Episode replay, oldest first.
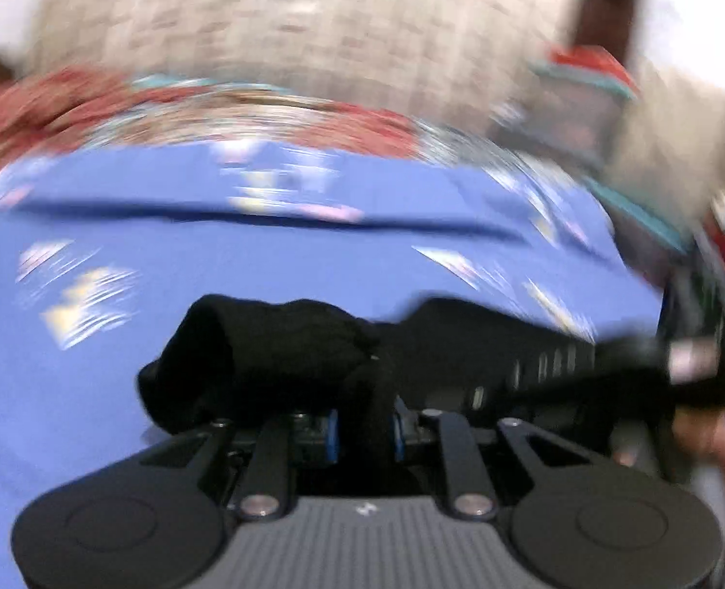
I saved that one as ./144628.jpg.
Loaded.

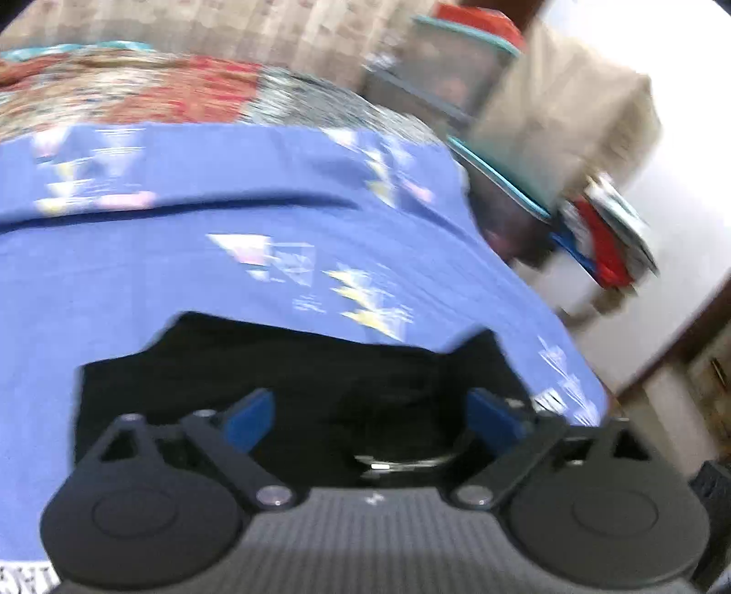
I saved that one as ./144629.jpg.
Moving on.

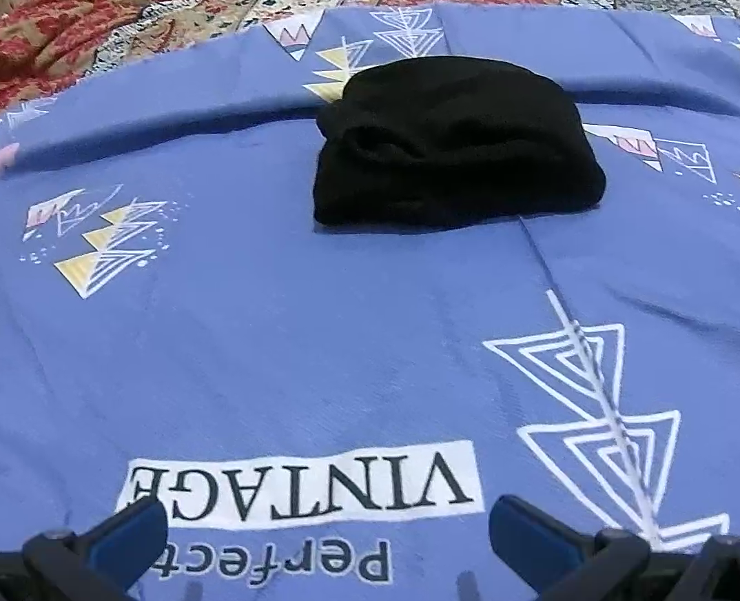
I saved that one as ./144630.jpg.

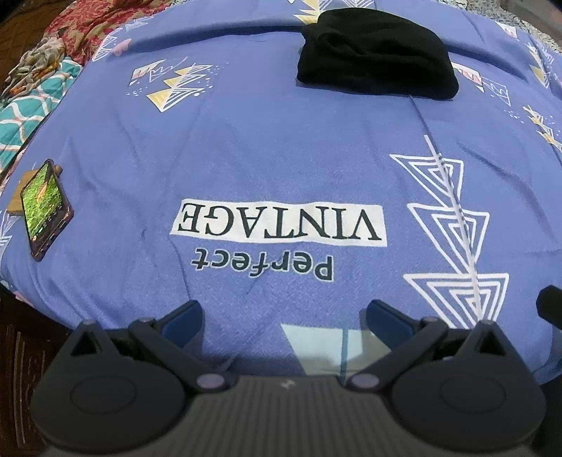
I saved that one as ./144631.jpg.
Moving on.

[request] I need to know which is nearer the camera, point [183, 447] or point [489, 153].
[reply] Point [183, 447] is closer to the camera.
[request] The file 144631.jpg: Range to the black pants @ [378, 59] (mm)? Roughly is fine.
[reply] The depth is 230 millimetres.
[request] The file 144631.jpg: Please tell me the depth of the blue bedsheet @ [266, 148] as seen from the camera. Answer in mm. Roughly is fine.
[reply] The blue bedsheet @ [266, 148] sits about 226 millimetres away.
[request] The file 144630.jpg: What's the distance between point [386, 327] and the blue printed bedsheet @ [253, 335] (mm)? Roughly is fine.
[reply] Roughly 73 millimetres.
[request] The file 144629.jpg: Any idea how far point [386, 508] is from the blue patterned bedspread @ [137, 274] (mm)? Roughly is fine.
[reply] It's about 392 millimetres.
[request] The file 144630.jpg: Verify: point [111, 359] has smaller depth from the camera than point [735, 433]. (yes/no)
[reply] no
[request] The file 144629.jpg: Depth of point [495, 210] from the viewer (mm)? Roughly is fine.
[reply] 758 millimetres, roughly.
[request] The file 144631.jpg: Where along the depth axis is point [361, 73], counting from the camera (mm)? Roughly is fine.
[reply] 248 millimetres.
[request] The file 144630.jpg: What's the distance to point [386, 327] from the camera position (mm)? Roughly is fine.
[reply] That's 276 millimetres.
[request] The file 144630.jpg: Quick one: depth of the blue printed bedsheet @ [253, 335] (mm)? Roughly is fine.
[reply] Maybe 279 millimetres.
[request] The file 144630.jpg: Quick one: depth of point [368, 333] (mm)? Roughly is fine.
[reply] It's 273 millimetres away.
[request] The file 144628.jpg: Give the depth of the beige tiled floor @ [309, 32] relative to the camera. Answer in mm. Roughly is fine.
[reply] Looks like 1010 millimetres.
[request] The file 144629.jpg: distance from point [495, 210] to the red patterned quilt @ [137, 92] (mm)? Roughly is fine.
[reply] About 831 millimetres apart.
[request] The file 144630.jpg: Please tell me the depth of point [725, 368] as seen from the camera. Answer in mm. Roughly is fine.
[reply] The camera is 224 millimetres from point [725, 368].
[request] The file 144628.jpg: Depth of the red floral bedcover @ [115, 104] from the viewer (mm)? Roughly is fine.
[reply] Maybe 609 millimetres.
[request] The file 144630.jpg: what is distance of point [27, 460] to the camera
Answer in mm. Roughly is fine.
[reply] It's roughly 217 millimetres from the lens.
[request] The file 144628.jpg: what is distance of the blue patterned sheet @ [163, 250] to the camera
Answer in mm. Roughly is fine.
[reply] It's about 404 millimetres away.
